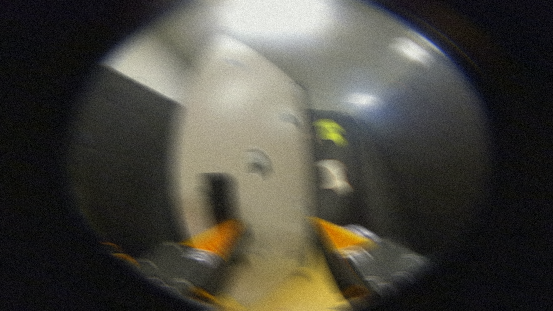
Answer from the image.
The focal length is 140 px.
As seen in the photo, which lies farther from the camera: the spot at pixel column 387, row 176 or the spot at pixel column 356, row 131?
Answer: My answer is the spot at pixel column 356, row 131.
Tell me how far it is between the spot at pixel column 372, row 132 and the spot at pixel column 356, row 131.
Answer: They're about 8 cm apart.
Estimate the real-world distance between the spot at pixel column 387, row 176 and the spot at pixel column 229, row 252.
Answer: Approximately 40 cm.
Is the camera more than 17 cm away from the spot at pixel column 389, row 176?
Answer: Yep.
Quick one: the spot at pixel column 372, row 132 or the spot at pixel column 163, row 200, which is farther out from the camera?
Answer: I think the spot at pixel column 372, row 132.
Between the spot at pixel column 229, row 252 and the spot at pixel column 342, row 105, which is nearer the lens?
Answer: That would be the spot at pixel column 229, row 252.
